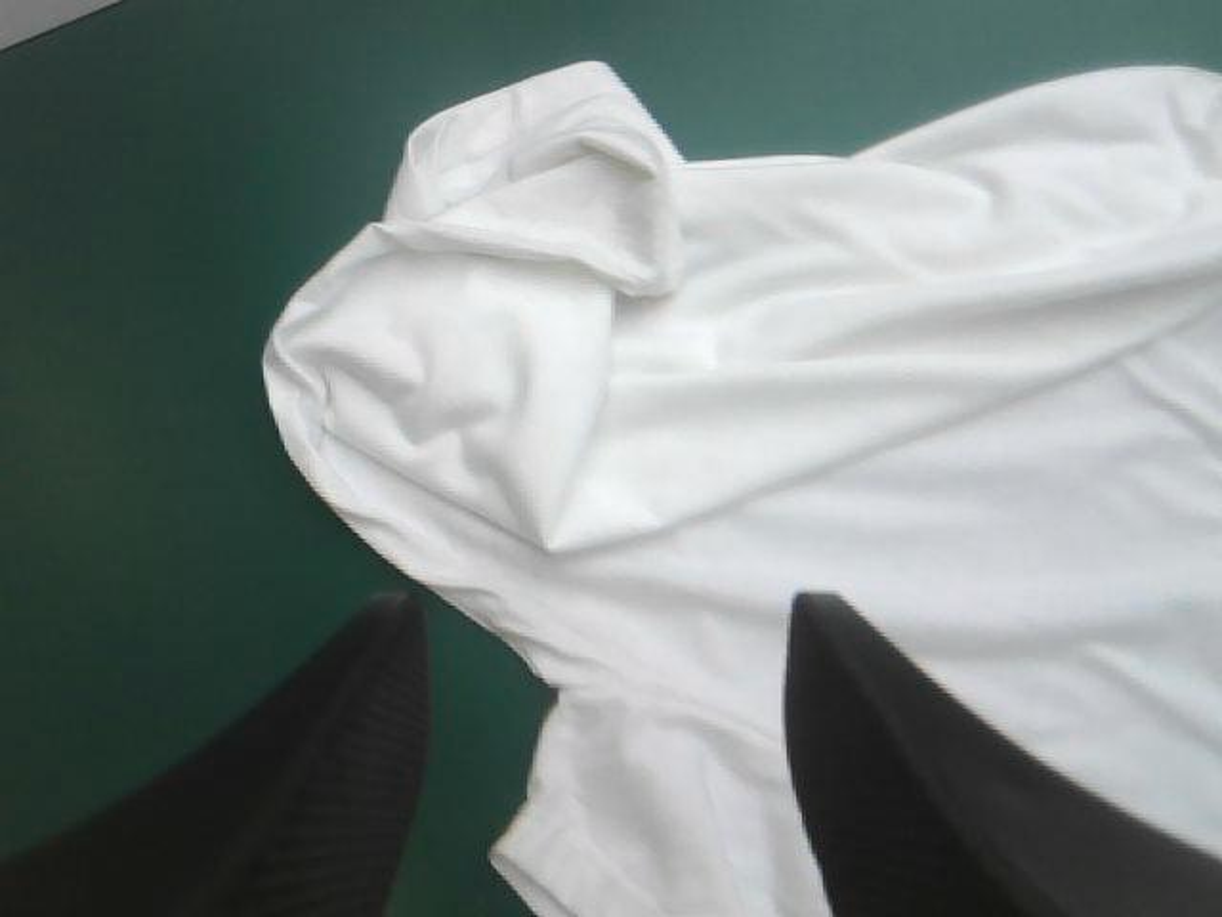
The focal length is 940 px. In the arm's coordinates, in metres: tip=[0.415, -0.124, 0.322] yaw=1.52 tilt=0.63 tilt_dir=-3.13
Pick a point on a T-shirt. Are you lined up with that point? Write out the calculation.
T-shirt: pixel (802, 383)
Spot straight below the gripper: (644, 667)
Gap right in the image ≈ 0.067 m
Gap up in the image ≈ 0.107 m
Image right, in the arm's axes = (cos(yaw), sin(yaw)) = (cos(1.52), sin(1.52)) = (0.051, 0.999)
Image up, in the arm's axes = (-sin(yaw), cos(yaw)) = (-0.999, 0.051)
Move = gap right × image right + gap up × image up = 0.067 × (0.051, 0.999) + 0.107 × (-0.999, 0.051) = (-0.103, 0.072) m
Goal = tip + move = (0.415, -0.124) + (-0.103, 0.072) = (0.312, -0.052) m
Distance to move = √((-0.103)² + 0.072²) = 0.126 m
Lined up (within 0.02 m)? 0.126 ≥ 0.02, so no
